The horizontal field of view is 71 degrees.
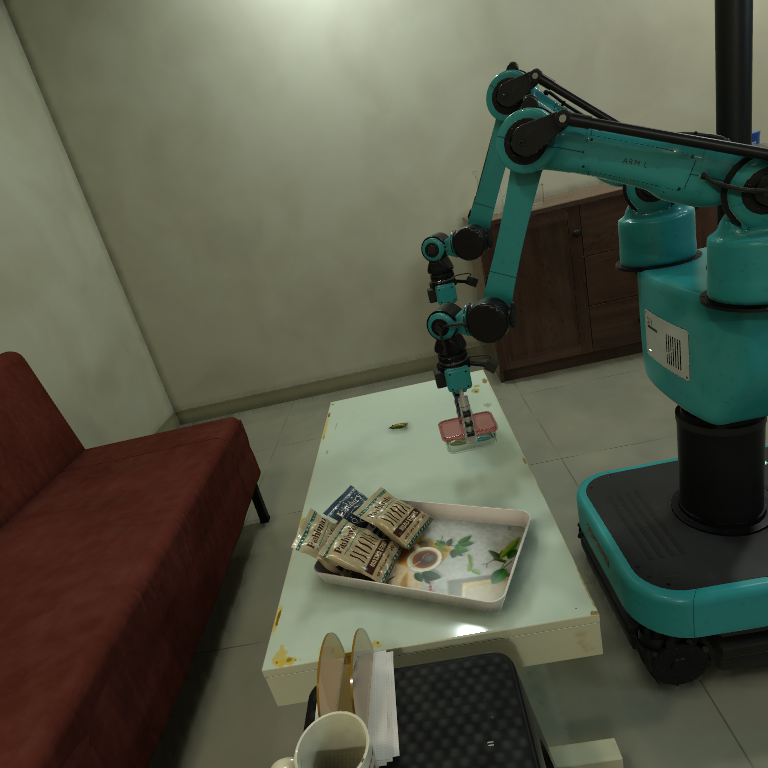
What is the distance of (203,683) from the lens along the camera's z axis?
4.571 ft

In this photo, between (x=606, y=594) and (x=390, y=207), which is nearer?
(x=606, y=594)

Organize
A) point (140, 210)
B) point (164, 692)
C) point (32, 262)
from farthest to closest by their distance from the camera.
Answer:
point (140, 210)
point (32, 262)
point (164, 692)

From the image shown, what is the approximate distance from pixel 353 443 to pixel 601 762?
900 mm

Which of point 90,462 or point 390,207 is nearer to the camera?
point 90,462

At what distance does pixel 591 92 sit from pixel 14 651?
3.00 meters

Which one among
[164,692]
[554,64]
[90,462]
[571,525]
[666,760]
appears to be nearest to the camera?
[666,760]

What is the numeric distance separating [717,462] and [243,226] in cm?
245.6

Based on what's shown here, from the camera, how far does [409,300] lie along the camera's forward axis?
2.96 m

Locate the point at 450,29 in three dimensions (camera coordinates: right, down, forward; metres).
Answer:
(0.310, -1.653, 2.489)

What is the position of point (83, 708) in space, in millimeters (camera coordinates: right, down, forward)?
(-511, 551, 907)

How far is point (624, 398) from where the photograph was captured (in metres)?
2.27

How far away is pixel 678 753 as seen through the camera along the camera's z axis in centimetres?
98.7

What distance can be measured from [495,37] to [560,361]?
156.2 centimetres

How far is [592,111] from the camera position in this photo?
1.05 m

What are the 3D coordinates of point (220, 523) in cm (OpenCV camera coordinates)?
(-48.6, 41.4, 158.6)

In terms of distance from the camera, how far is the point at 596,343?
2.60 m

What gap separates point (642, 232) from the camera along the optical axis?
3.633ft

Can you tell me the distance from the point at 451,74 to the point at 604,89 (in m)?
0.74

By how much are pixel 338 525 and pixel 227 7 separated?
2.55 metres

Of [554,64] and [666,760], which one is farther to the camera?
[554,64]

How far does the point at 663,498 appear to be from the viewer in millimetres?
1278

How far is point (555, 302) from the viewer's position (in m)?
2.54
